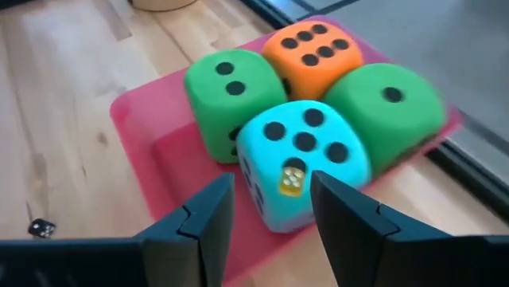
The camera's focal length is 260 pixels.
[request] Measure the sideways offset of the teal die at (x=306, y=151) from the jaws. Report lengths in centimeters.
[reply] 2.7cm to the right
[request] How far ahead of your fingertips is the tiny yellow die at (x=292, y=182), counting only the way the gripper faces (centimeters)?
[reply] around 5.3cm
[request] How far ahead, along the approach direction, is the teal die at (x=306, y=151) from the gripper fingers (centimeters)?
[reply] around 7.1cm
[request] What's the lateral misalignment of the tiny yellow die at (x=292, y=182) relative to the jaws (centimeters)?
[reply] 1.5cm to the right
